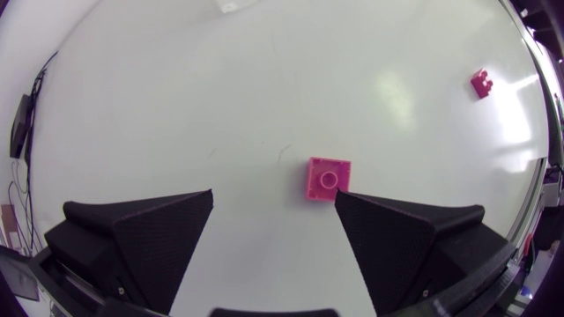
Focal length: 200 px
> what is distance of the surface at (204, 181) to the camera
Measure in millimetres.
172 millimetres from the camera.
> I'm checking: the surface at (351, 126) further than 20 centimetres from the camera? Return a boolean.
false
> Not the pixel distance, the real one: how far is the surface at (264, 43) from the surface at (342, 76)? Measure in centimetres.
approx 9 centimetres
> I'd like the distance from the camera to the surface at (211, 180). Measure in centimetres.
Looks like 17 centimetres.
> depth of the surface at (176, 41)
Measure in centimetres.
The surface at (176, 41) sits about 20 centimetres away.
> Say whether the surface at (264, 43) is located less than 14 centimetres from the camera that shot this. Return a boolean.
false
